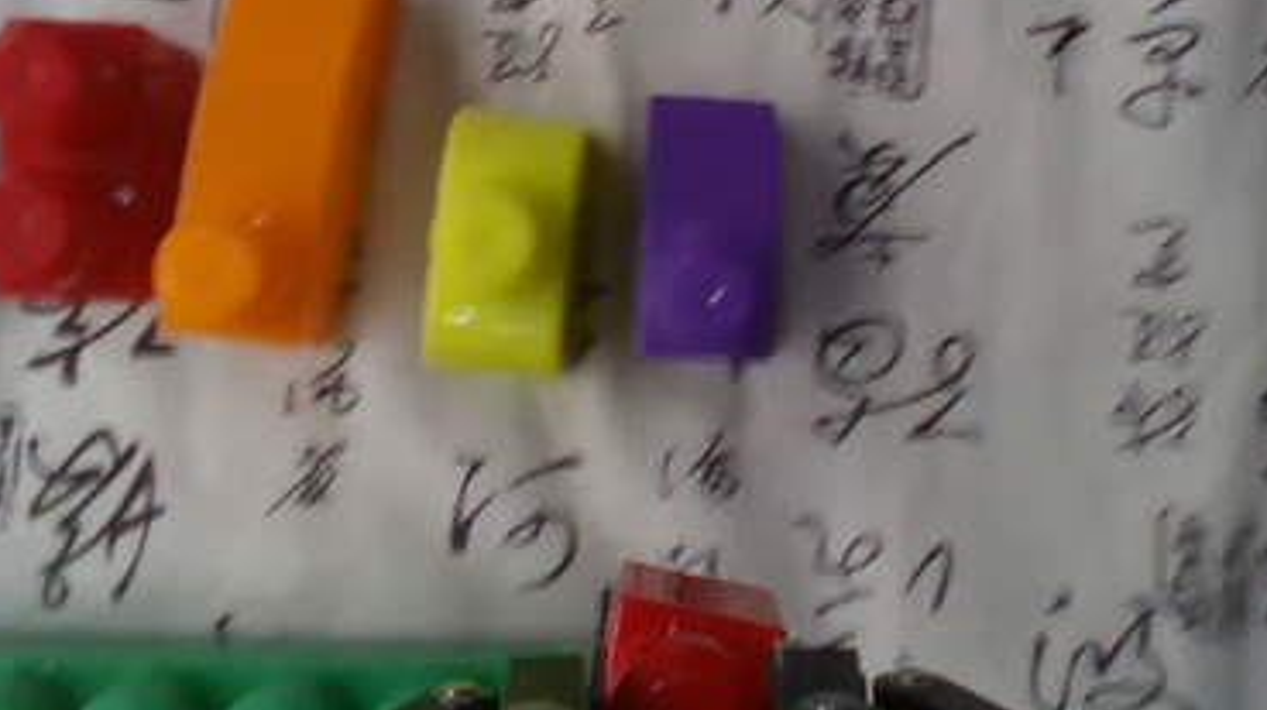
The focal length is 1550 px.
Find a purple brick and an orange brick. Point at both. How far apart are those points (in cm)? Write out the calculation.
Purple brick: at (712, 228), depth ≈ 34.4 cm
Orange brick: at (262, 241), depth ≈ 32.7 cm
Offset across the image ≈ 9.5 cm
Depth offset = 34.4 − 32.7 = 1.7 cm
Total distance = √(offset across the image² + depth offset²) = √(9.5² + 1.7²) = 9.7 cm
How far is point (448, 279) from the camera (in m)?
0.331
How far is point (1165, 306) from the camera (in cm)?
38.4
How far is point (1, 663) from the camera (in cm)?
35.4
